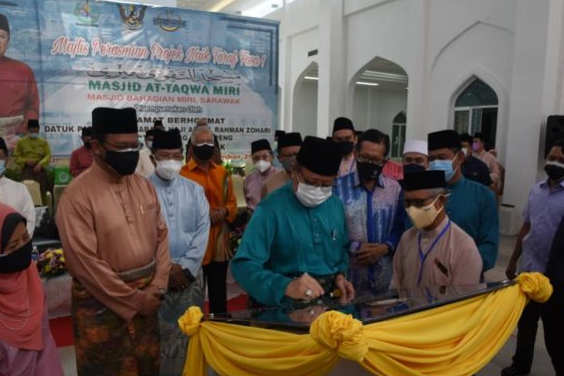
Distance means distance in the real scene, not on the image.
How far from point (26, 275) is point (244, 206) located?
3124mm

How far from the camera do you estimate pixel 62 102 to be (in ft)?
23.1

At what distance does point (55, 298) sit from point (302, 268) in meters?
3.01

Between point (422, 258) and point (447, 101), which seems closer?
point (422, 258)

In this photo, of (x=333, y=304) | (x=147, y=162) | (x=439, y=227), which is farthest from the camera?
(x=147, y=162)

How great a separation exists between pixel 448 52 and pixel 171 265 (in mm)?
8311

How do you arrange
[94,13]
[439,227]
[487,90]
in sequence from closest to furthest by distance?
1. [439,227]
2. [94,13]
3. [487,90]

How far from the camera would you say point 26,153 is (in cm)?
667

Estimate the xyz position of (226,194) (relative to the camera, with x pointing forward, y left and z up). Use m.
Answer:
(3.44, 0.43, -0.05)

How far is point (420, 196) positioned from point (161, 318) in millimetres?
1535

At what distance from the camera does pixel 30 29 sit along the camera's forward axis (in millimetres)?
6681

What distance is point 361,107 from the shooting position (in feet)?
65.6

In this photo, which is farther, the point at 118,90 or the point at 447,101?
the point at 447,101

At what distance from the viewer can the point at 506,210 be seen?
24.8ft

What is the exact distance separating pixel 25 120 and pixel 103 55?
1.55 m

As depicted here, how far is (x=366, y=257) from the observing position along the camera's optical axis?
8.13 ft

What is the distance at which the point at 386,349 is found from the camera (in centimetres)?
113

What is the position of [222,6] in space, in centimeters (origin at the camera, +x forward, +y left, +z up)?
(1799, 236, 714)

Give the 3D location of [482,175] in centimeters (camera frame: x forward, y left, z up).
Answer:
(488, -213, 14)

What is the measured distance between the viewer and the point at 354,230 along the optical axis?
2583 millimetres

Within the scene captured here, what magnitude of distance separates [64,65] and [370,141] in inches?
236

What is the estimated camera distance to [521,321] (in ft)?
10.1

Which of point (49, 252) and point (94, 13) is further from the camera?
point (94, 13)
